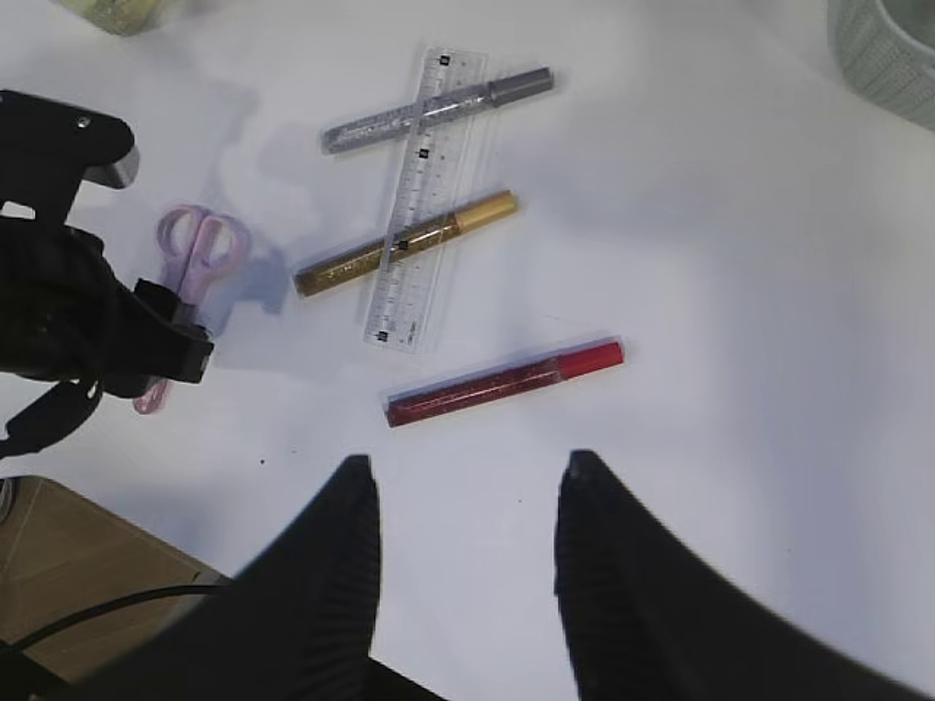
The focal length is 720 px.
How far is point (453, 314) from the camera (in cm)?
39.3
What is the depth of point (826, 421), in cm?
35.6
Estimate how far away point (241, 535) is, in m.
0.413
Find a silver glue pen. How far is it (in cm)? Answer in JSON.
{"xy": [440, 107], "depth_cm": 38.5}
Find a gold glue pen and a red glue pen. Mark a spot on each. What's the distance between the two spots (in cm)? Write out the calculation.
Gold glue pen: at (402, 243), depth ≈ 38.6 cm
Red glue pen: at (504, 380), depth ≈ 37.6 cm
Difference in the image plane ≈ 9.1 cm
Depth difference = 38.6 - 37.6 = 1.0 cm
Straight-line distance = √(difference in the image plane² + depth difference²) = √(9.1² + 1.0²) = 9.2 cm
